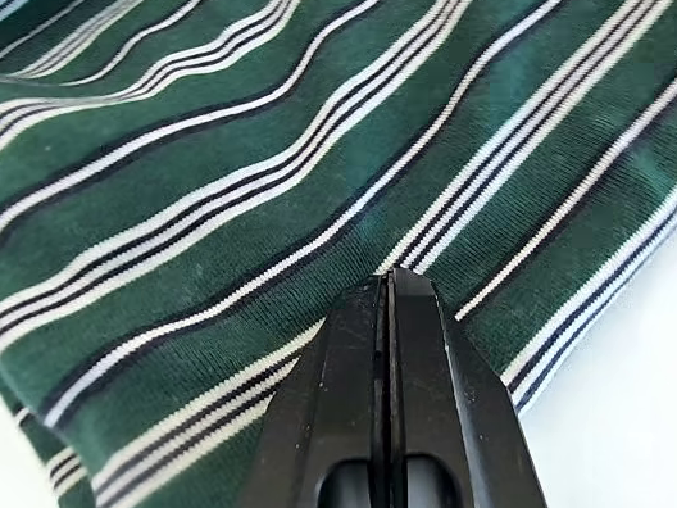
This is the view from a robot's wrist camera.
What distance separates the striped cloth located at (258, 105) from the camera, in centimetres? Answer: approximately 12.2 cm
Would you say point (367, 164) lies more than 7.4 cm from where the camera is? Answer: yes
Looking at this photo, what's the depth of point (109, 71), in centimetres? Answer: approximately 14.2 cm
